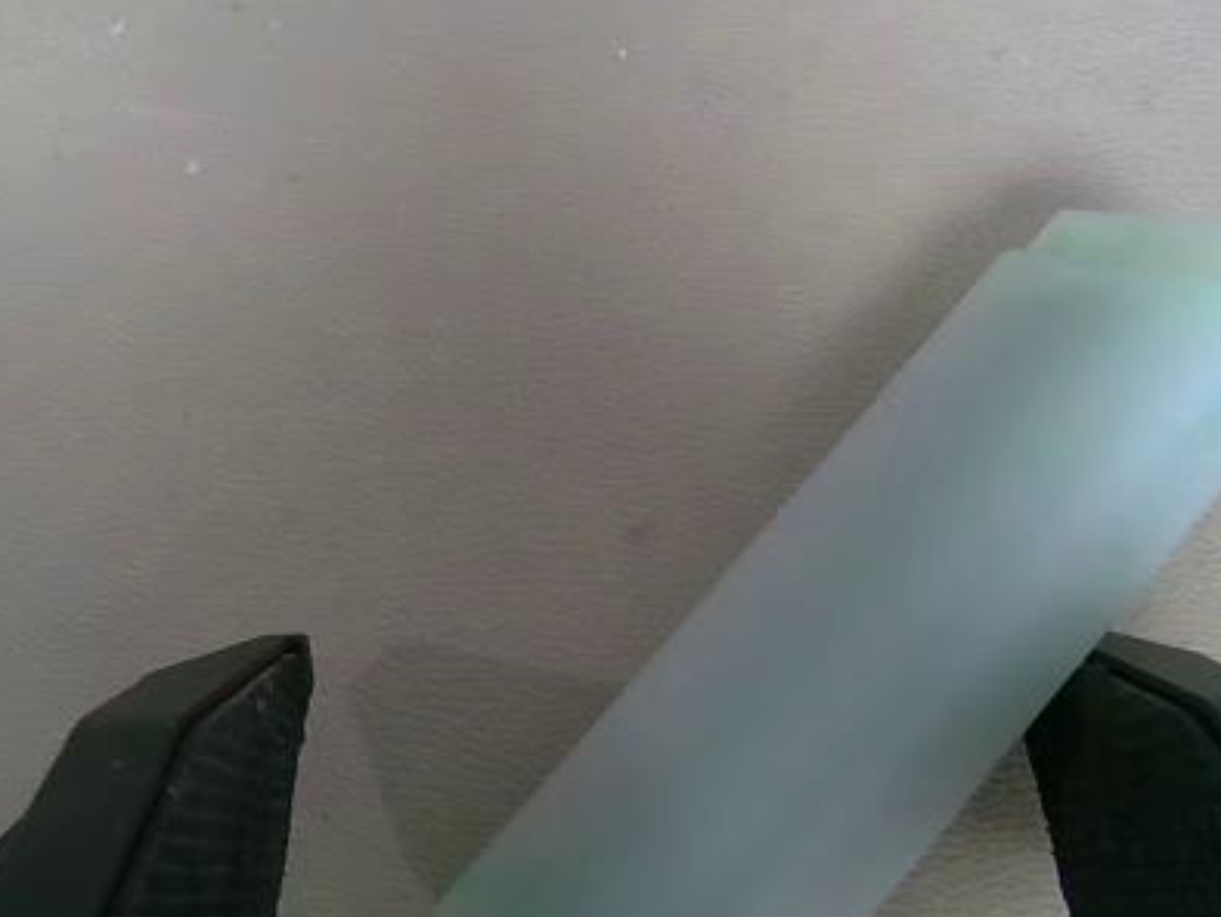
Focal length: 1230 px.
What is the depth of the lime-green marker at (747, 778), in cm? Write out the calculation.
Actual span ≈ 2.4 cm
Endpoints: (634, 679), (884, 897)
Span in the image = √((884 − 634)² + (897 − 679)²) = 332 px
Distance = focal length × actual span / span in the image = 1230 × 2.4 / 332 = 8.9 cm
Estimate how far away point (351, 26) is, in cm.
11.9
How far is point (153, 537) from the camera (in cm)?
11.3
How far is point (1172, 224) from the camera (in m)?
0.10
